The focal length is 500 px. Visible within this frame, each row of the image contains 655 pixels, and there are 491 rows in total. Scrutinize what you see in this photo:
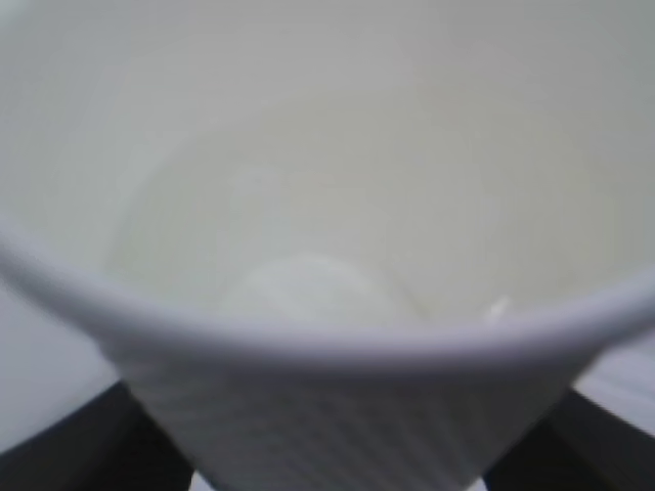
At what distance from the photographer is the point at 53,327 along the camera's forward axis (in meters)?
0.375

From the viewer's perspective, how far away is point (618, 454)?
6.8 centimetres

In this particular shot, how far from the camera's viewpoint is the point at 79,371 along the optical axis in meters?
0.405

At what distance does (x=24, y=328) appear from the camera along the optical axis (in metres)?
0.356

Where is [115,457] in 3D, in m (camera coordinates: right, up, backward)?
(-0.030, -0.033, -0.072)

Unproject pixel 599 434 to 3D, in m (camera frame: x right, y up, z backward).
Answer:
(0.039, -0.029, -0.072)

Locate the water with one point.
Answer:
(307, 246)

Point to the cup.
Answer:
[339, 388]

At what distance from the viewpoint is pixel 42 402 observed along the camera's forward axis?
0.384 meters

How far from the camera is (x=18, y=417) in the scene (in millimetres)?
371

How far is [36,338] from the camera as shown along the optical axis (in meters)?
0.365

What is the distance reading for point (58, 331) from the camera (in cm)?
38.0
